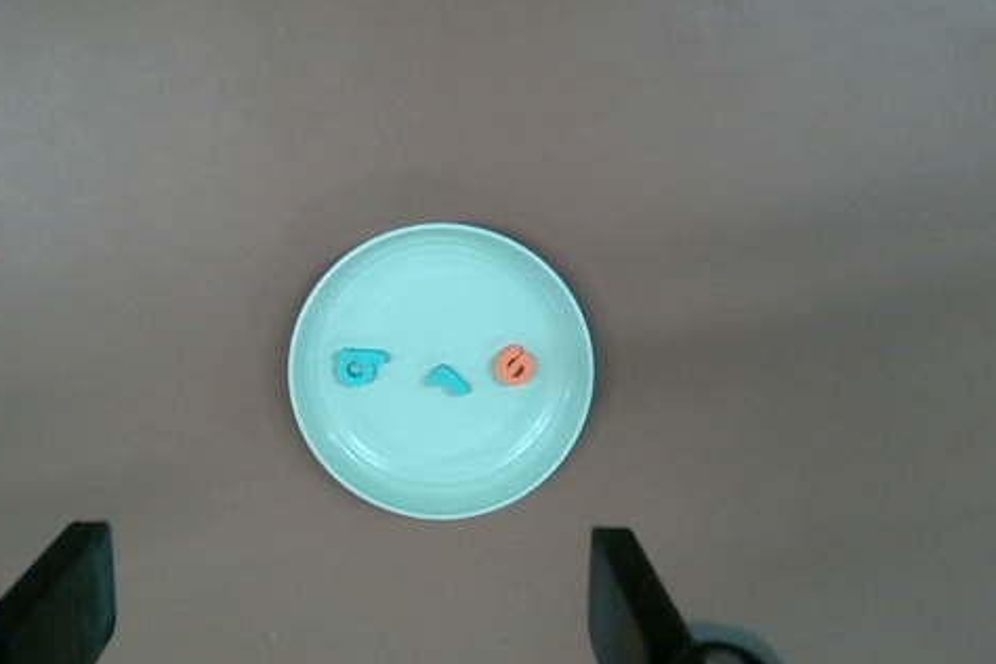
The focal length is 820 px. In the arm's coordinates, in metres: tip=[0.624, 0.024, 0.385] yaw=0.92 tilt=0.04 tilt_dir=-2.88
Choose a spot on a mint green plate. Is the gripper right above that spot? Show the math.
Mint green plate: at (433, 297)
Where the gripper would land: (411, 287)
Gap right in the picture: about 0.015 m
Gap up in the picture: about -0.008 m
Picture right, in the arm's axes = (cos(yaw), sin(yaw)) = (cos(0.92), sin(0.92)) = (0.606, 0.796)
Picture up, in the arm's axes = (-sin(yaw), cos(yaw)) = (-0.796, 0.606)
Move = gap right * picture right + gap up * picture up = 0.015 * (0.606, 0.796) + (-0.008) * (-0.796, 0.606) = (0.015, 0.007) m
Goal = tip + move = (0.624, 0.024) + (0.015, 0.007) = (0.639, 0.031) m
Distance to move = sqrt(0.015^2 + 0.007^2) = 0.017 m
Lined up (within 0.02 m)? 0.017 < 0.02, so yes
